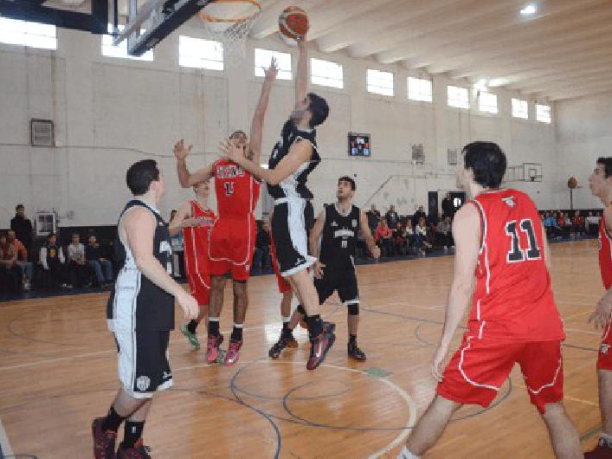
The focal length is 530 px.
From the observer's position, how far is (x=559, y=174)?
2857cm

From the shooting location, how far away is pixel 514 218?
2371mm

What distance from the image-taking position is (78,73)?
1411 centimetres

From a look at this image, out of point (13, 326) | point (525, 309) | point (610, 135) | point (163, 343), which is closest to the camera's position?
point (525, 309)

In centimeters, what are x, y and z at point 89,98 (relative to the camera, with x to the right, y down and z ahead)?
(-590, -358, 1430)

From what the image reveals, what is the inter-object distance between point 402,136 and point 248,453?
767 inches

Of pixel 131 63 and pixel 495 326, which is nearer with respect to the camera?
pixel 495 326

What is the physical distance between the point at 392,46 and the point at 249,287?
1150 centimetres

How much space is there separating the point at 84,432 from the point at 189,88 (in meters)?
13.7

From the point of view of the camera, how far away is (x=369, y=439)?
339 cm

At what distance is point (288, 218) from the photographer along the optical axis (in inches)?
163

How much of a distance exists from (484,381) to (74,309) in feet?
27.8

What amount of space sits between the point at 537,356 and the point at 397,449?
50.4 inches

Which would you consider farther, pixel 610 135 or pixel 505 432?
pixel 610 135

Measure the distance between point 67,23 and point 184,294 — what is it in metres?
6.20

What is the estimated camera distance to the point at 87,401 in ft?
14.0

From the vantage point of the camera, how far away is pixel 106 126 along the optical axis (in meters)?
14.5

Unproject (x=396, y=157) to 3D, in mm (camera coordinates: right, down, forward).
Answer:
(3674, -2924, 21266)

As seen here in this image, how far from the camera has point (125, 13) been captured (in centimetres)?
1491

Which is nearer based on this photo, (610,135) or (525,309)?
(525,309)

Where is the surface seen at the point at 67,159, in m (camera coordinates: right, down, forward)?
(-6.36, -1.86, 14.00)

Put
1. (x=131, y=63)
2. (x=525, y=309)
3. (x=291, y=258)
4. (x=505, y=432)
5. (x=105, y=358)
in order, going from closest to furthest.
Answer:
(x=525, y=309) < (x=505, y=432) < (x=291, y=258) < (x=105, y=358) < (x=131, y=63)

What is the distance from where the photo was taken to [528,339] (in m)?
2.28
